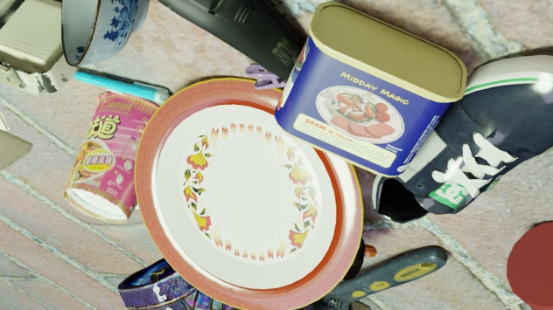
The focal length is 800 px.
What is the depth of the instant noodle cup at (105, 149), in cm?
81.8
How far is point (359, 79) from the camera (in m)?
0.56
